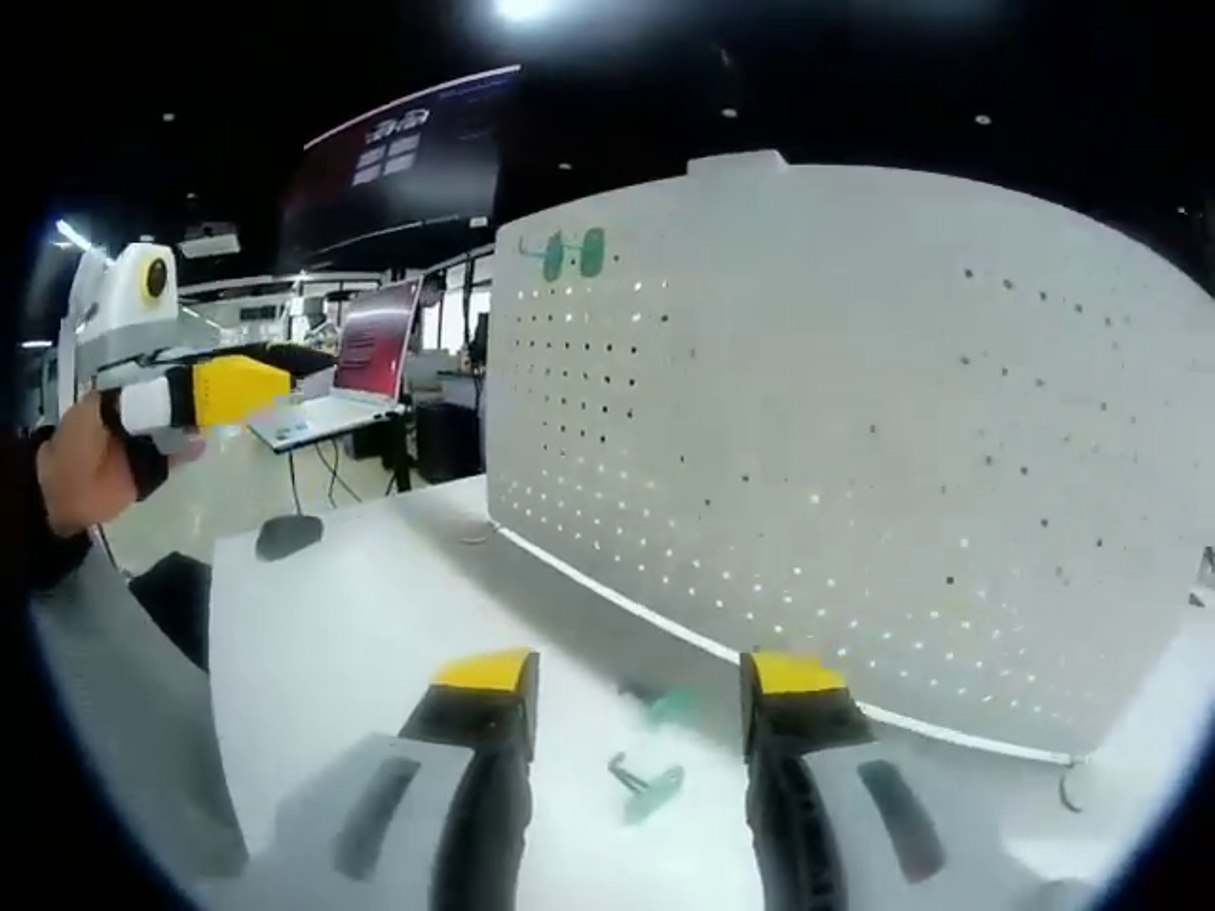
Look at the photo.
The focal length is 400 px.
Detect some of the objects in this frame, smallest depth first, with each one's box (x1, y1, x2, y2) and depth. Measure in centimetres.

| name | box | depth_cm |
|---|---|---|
| green plastic hook | [608, 753, 685, 824] | 16.9 |
| green plastic hook | [645, 689, 695, 729] | 24.4 |
| green plastic hook | [579, 228, 606, 279] | 30.6 |
| green plastic hook | [543, 232, 566, 283] | 33.3 |
| laptop | [249, 279, 420, 454] | 65.5 |

